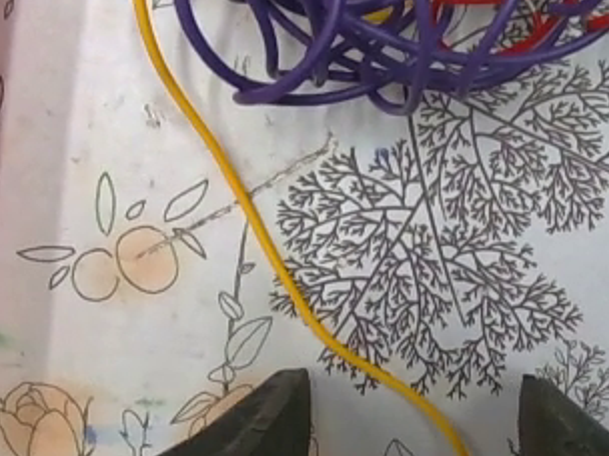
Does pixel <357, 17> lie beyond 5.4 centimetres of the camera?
yes
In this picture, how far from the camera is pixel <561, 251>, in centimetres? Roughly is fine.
The camera is 15 centimetres from pixel <561, 251>.
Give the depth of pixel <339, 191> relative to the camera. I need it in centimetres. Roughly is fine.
It's about 15 centimetres away.
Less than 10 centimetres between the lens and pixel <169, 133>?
no
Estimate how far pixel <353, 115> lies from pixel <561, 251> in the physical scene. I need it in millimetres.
47 millimetres
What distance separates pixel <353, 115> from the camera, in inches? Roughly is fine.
Close to 6 inches.
